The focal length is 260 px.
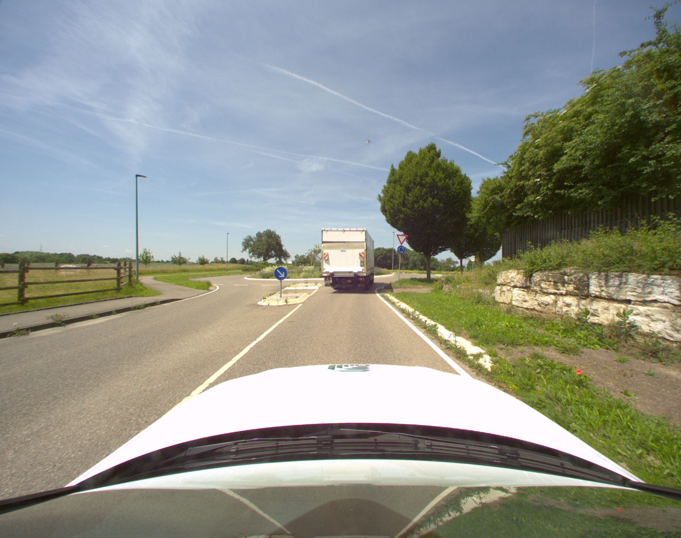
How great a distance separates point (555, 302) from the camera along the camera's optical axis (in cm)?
581

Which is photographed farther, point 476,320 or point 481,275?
point 481,275

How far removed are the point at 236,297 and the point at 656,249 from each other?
1431cm

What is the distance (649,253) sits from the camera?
13.9 feet

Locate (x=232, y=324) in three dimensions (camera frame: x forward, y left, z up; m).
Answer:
(6.97, 2.90, -1.48)

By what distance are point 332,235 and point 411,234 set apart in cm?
720

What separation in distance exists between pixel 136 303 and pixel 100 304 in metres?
1.05

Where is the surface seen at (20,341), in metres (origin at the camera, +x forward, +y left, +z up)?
(5.76, 6.97, -1.55)

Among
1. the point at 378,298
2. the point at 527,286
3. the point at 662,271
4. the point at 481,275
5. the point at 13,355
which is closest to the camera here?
the point at 662,271

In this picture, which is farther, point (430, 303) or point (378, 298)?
point (378, 298)

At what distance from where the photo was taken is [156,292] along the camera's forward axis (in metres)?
14.7

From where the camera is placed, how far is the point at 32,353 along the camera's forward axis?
481 cm

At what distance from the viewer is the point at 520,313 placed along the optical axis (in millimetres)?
6631

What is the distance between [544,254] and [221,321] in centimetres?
890

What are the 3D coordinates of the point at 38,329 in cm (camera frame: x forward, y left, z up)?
(667, 763, -152)

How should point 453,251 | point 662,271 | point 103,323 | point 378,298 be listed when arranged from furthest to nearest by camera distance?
point 453,251
point 378,298
point 103,323
point 662,271

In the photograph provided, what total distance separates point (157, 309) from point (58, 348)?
5075 millimetres

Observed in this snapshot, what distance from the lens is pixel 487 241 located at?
1036 inches

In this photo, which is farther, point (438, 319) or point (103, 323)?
point (103, 323)

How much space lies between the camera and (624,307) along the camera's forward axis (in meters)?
4.36

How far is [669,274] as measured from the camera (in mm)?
3808

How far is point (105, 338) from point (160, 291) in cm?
1158

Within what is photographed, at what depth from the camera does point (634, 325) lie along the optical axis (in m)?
4.23
